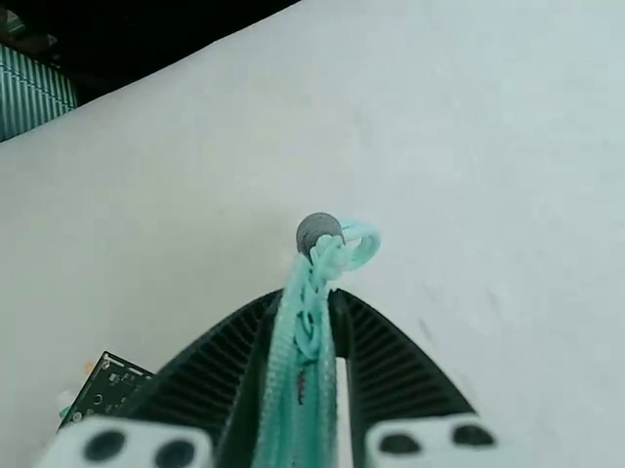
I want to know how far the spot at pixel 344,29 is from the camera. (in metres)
0.340

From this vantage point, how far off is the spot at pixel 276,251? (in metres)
0.324

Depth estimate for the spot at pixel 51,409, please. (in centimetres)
34.8

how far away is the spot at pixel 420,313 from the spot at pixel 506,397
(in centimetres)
7.1

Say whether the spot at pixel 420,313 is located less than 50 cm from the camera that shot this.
yes

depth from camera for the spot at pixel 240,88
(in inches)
13.9

